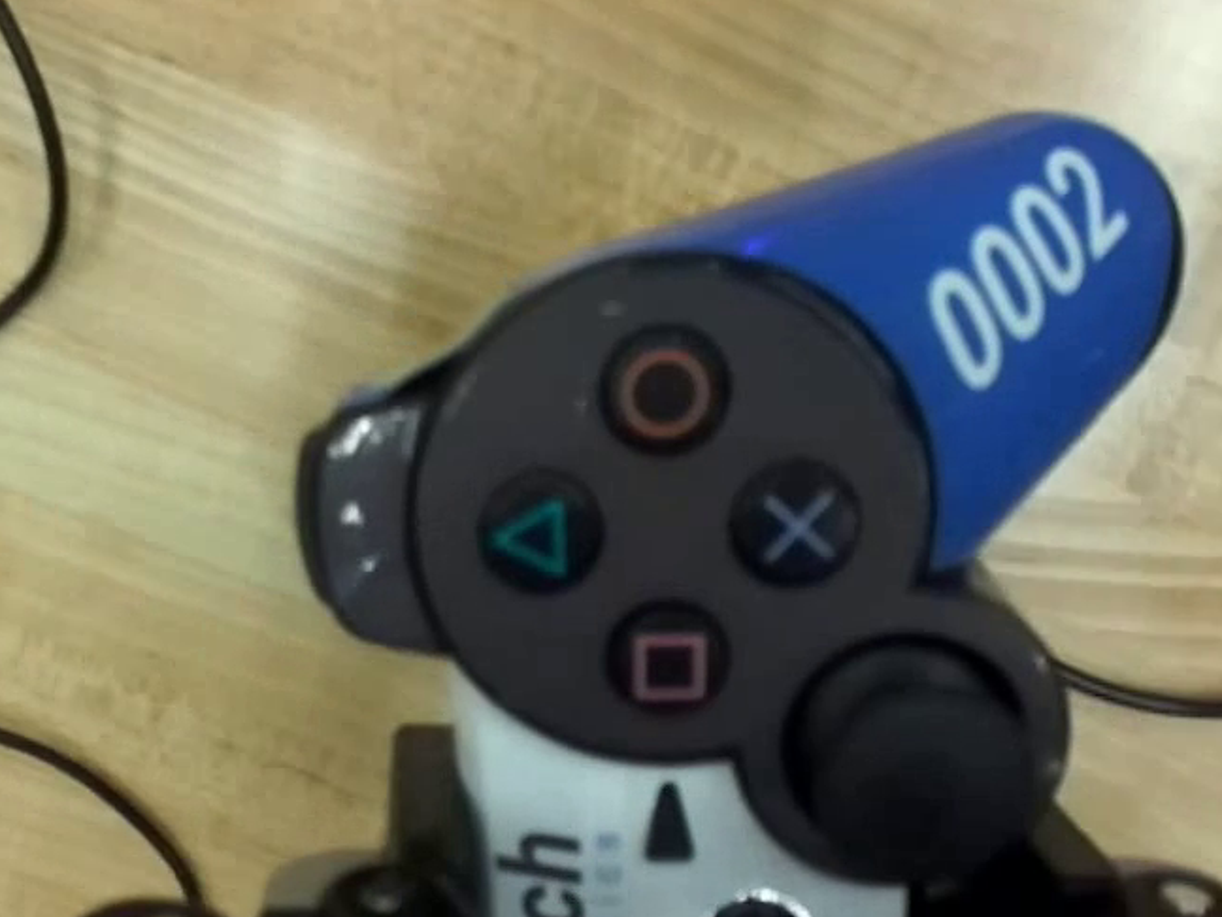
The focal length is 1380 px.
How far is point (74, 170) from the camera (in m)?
0.232
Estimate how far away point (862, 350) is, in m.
0.122
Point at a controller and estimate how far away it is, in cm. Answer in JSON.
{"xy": [660, 508], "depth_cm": 12.5}
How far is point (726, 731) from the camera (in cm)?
13.0
